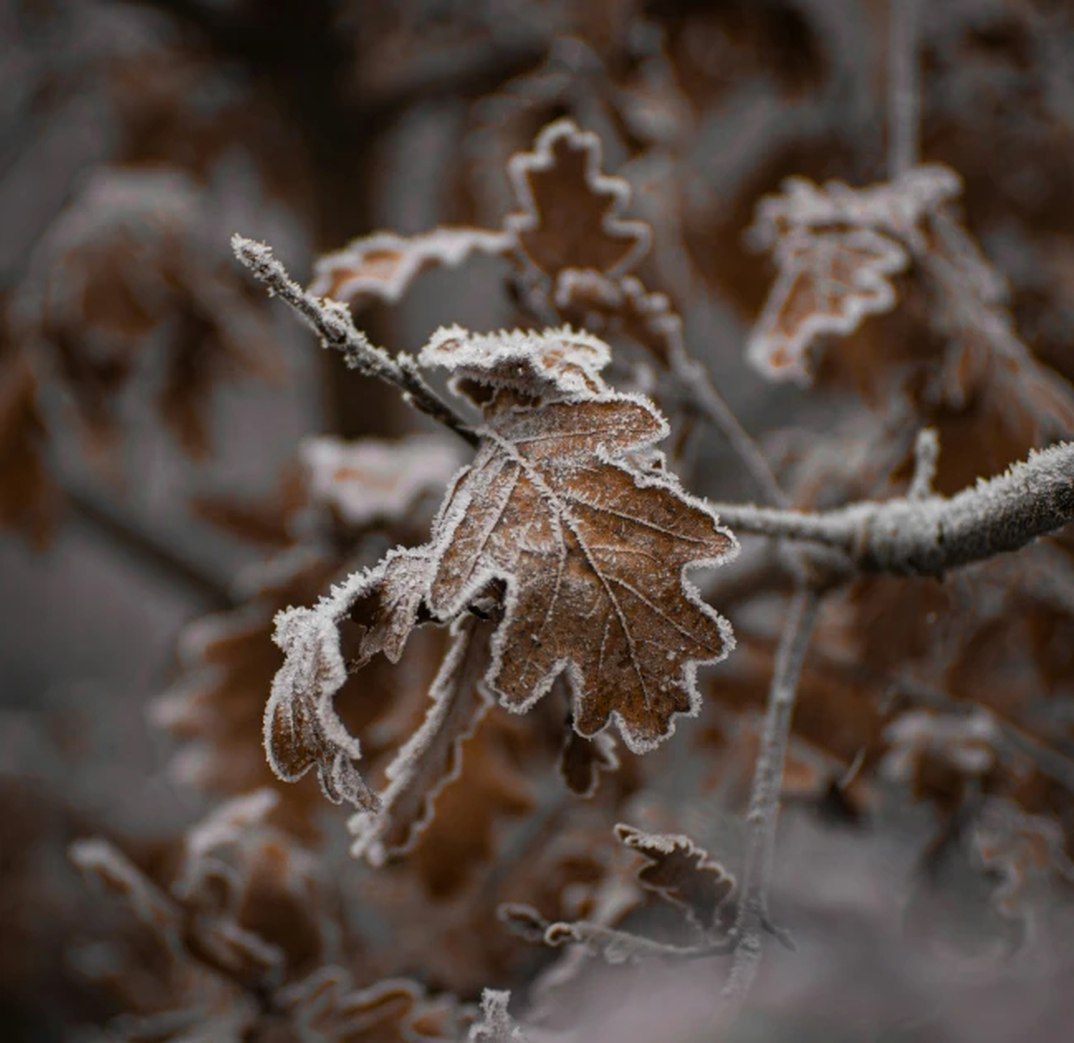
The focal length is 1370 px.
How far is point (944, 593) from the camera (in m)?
0.36
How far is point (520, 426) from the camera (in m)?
0.25
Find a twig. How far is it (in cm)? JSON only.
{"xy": [770, 793], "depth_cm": 27.6}
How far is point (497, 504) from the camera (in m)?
0.24
